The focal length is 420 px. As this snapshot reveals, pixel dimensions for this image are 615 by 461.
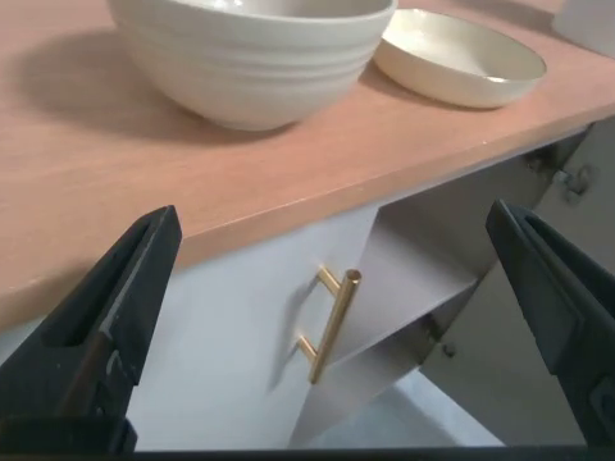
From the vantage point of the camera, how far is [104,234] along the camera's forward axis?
14.6 cm

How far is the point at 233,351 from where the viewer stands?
275mm

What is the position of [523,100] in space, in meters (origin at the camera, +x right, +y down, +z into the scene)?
(0.175, -0.105, 0.337)

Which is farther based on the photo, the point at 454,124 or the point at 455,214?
the point at 455,214

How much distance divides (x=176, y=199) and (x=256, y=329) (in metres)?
0.14

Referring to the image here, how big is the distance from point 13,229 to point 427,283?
0.62m

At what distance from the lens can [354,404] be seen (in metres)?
0.79

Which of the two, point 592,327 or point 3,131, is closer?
point 592,327

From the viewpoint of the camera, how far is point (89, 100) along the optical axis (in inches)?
8.60

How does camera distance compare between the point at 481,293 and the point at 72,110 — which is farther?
the point at 481,293

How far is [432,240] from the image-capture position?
2.462 ft

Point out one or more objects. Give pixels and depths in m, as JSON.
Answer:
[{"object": "bowl", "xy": [249, 58], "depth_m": 0.159}]

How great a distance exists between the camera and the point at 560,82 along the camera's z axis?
1.288 ft

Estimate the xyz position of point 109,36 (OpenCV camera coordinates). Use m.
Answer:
(-0.140, -0.138, 0.294)

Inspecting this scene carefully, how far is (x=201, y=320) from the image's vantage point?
0.23m

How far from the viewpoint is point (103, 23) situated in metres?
0.31

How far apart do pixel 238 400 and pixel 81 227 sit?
0.792ft

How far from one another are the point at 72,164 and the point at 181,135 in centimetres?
5.3
